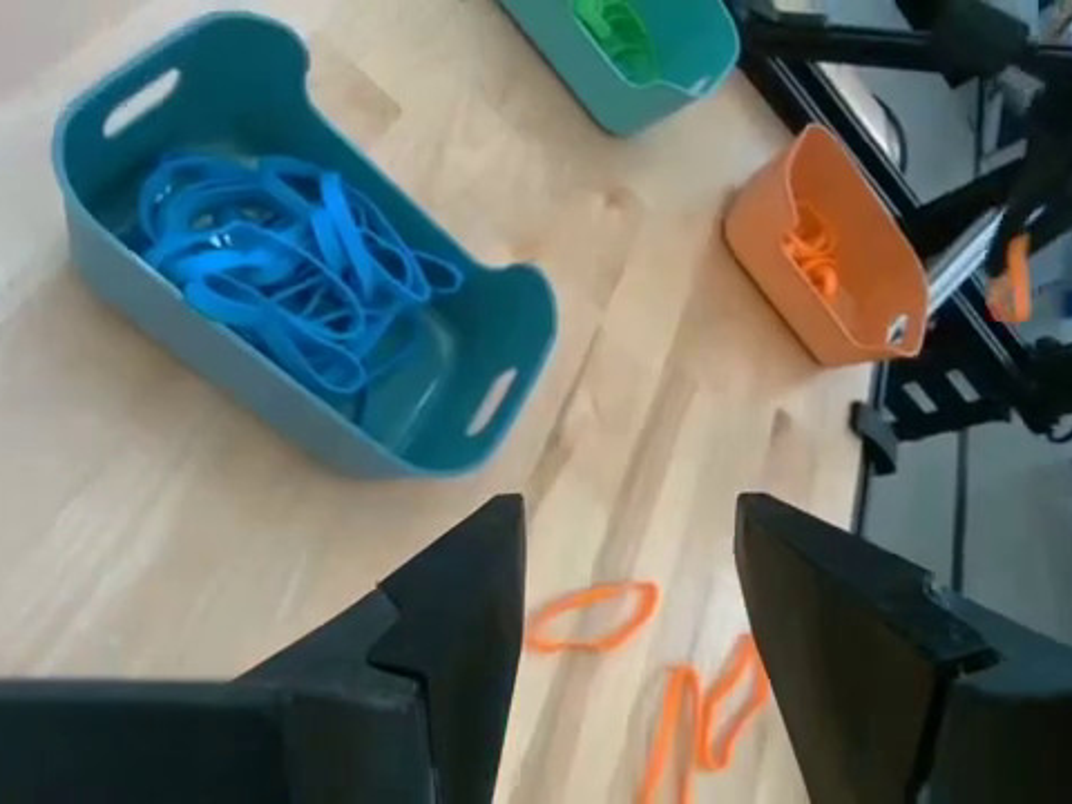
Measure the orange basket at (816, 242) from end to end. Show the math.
Physical size ≈ 16.1 cm
Opposite edges: (762, 167), (909, 355)
Apparent size = √((909 − 762)² + (355 − 167)²) = 239 px
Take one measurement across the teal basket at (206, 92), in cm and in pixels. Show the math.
Physical size ≈ 15.7 cm
Opposite edges: (108, 79), (492, 453)
Apparent size = √((492 − 108)² + (453 − 79)²) = 536 px
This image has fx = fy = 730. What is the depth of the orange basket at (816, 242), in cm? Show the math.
Distance from the camera = focal length × physical size ÷ apparent size = 730 × 16.1 ÷ 239 = 49.2 cm
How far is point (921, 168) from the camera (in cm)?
73.3
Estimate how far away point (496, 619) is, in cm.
8.2
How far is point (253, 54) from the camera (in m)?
0.238
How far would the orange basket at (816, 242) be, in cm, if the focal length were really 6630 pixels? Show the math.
Distance from the camera = focal length × physical size ÷ apparent size = 6630 × 16.1 ÷ 239 = 446.6 cm
